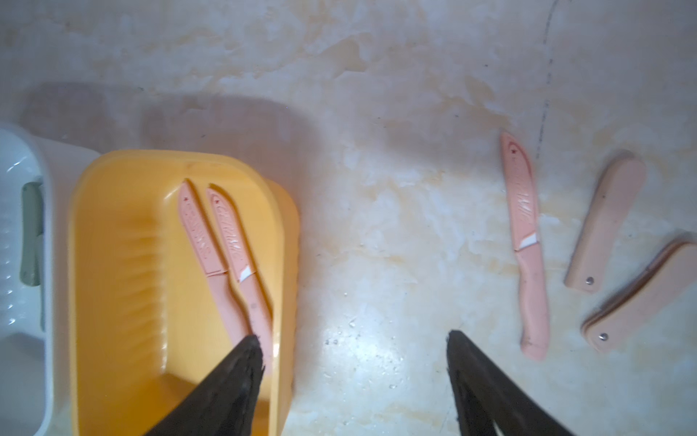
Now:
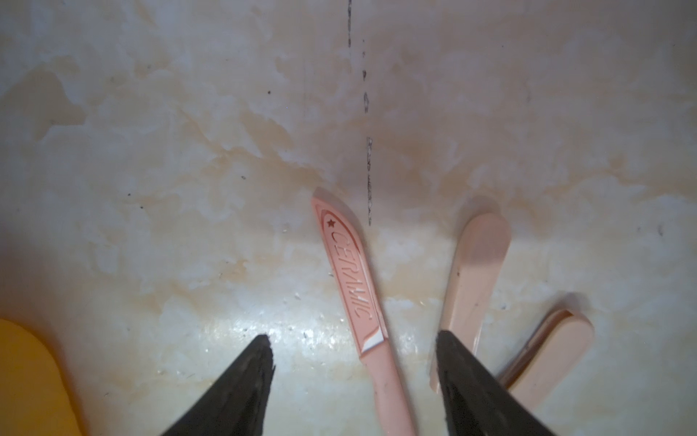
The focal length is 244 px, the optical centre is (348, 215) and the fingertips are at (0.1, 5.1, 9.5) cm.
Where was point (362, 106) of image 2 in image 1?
[545, 80]
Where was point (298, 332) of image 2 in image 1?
[468, 229]
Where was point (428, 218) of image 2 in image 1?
[580, 159]
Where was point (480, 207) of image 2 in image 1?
[621, 156]
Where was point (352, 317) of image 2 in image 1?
[514, 221]
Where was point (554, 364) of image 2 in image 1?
[671, 282]
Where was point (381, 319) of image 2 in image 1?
[537, 226]
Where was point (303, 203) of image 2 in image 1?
[493, 137]
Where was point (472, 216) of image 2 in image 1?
[614, 161]
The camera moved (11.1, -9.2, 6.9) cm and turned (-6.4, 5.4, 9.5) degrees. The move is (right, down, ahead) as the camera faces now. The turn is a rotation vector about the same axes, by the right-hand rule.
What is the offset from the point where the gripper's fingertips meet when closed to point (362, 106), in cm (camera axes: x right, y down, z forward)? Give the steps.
In image 1: (545, 80)
Lens distortion: small
Corrected for the turn = (545, 80) rotated by (6.4, -5.4, -9.5) degrees = (496, 23)
Parallax in x = 496 − 362 = 134 px
Pixels from centre = 496 − 348 = 148 px
Depth = (focal length × move right − pixels from centre × move ahead) / parallax = (244 × 11.1 − 148 × 6.9) / 134 = (2708.4 − 1021.2) / 134 = 1687.2 / 134 = 12.6 cm
Right of the camera ≈ 0.7 cm
Down from the camera ≈ -5.3 cm
From the fingertips = (right, down, depth) − fingertips = (0.7, -5.3, 12.6) − (0.1, 5.1, 9.5) = (0.6, -10.4, 3.1) cm
Would closing now pinch that exact spot? no
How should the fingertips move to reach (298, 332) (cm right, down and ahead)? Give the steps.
In image 1: (468, 229)
Lens distortion: small
Corrected for the turn = (468, 229) rotated by (6.4, -5.4, -9.5) degrees = (440, 184)
Parallax in y = 184 − 332 = -148 px
Pixels from centre = 184 − 215 = -31 px
Depth = (focal length × move down − pixels from centre × move ahead) / parallax = (244 × (-9.2) − (-31) × 6.9) / (-148) = (-2244.8 − (-213.9)) / (-148) = -2030.9 / (-148) = 13.7 cm
Right of the camera ≈ -2.8 cm
Down from the camera ≈ 6.1 cm
From the fingertips = (right, down, depth) − fingertips = (-2.8, 6.1, 13.7) − (0.1, 5.1, 9.5) = (-2.9, 1.0, 4.2) cm
Would closing now pinch that exact spot? no
